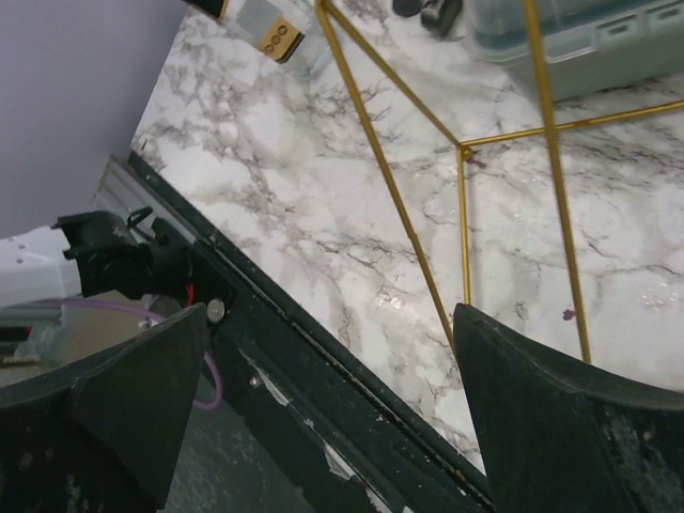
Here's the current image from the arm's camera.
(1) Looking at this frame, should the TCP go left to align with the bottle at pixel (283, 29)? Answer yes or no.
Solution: yes
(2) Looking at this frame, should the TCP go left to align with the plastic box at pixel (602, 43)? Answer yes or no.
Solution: no
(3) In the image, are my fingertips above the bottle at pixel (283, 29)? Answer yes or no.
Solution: no
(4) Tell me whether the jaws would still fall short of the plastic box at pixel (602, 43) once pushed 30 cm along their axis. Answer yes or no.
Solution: no
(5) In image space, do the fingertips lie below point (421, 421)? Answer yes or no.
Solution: no
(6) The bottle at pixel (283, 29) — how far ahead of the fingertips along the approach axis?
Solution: ~33.1 cm
